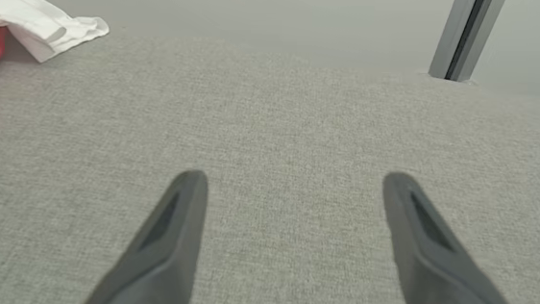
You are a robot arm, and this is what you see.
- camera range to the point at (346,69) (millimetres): 416
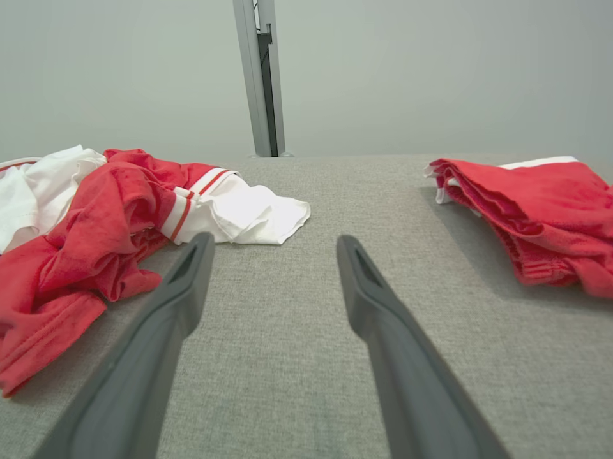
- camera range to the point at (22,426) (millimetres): 146
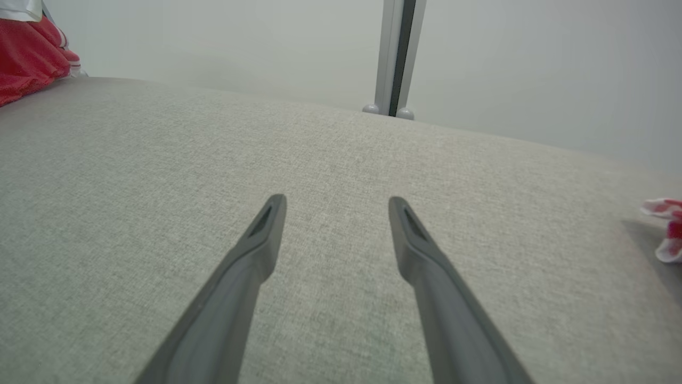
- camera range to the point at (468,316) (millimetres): 62
